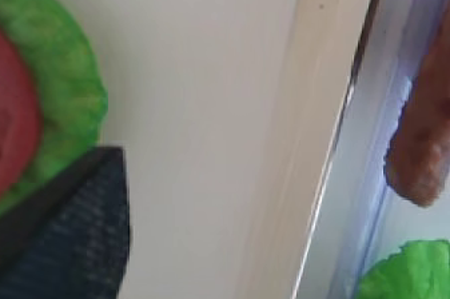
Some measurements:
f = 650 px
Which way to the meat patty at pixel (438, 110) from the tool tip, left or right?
Right.

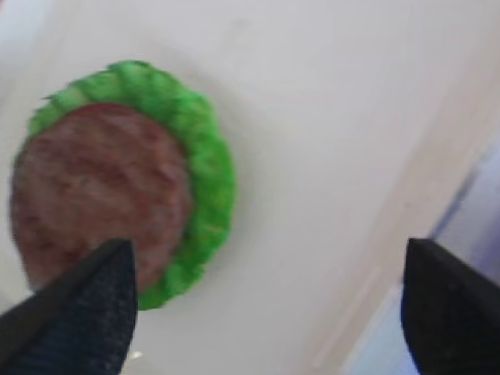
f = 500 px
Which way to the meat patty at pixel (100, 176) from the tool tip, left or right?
Left.

